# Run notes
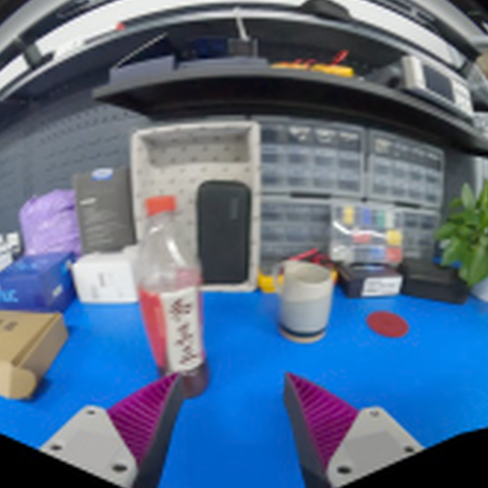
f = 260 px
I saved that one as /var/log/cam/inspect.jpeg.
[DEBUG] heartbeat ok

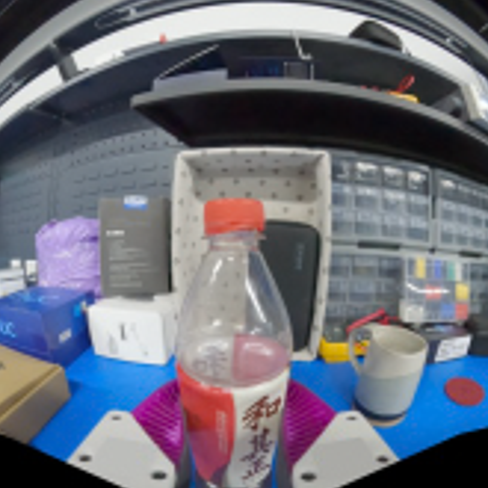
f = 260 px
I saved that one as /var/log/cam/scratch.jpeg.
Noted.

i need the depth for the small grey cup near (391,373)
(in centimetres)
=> 21.3 centimetres
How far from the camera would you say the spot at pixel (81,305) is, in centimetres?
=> 38.9 centimetres
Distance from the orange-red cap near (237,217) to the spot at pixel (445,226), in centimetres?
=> 55.5 centimetres
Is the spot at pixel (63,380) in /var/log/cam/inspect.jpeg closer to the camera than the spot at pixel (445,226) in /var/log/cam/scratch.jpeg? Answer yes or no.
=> yes
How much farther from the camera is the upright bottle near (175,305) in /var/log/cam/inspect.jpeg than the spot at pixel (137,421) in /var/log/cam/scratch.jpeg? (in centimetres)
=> 18.1 centimetres
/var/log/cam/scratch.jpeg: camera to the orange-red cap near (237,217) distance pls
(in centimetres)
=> 10.5 centimetres
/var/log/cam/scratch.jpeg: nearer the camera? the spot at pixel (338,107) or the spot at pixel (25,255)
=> the spot at pixel (338,107)
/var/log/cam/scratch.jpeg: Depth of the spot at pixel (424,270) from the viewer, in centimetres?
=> 41.5 centimetres
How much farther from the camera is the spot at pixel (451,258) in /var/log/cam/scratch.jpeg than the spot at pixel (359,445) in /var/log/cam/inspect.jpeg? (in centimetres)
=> 34.7 centimetres
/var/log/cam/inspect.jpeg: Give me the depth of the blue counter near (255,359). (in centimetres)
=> 38.9 centimetres
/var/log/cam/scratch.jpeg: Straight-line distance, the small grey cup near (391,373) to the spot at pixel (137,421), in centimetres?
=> 25.0 centimetres
